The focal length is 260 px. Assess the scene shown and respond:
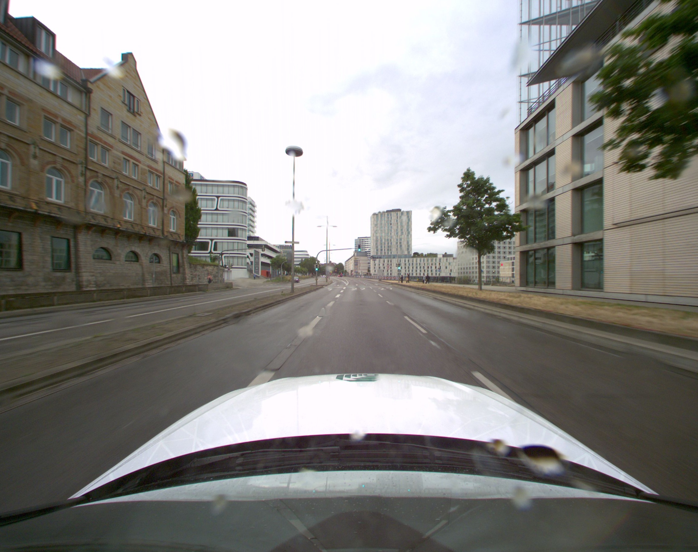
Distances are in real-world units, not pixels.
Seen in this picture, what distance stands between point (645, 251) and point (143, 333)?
21.5 metres

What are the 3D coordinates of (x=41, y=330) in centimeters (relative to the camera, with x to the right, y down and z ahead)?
(-1031, 180, 862)

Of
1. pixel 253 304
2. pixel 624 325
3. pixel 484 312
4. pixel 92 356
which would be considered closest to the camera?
pixel 92 356

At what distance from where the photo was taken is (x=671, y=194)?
40.3ft

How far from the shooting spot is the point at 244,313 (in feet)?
34.9

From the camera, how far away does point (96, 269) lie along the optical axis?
67.6 ft

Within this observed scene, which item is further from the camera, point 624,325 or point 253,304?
point 253,304

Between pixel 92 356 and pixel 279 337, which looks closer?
pixel 92 356

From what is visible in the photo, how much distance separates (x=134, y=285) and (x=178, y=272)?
6.26m

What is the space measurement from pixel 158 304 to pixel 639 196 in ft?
92.8

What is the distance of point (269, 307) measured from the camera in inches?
538

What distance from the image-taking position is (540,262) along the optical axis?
75.6ft

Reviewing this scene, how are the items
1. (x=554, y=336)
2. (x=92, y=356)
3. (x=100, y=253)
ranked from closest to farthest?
(x=92, y=356) < (x=554, y=336) < (x=100, y=253)

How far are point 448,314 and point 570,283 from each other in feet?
45.6

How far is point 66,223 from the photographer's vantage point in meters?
18.4

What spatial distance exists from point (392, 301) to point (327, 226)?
44.9m

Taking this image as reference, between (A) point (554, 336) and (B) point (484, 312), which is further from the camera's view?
(B) point (484, 312)

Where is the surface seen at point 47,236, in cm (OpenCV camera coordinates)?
(-2054, -248, 1751)

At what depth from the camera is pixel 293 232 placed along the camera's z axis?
2232 cm

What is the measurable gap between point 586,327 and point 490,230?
13989 mm

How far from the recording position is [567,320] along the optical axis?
6998mm

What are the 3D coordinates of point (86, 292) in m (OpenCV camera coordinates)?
(-16.54, 1.12, 16.16)

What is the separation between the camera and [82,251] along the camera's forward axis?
19380 millimetres
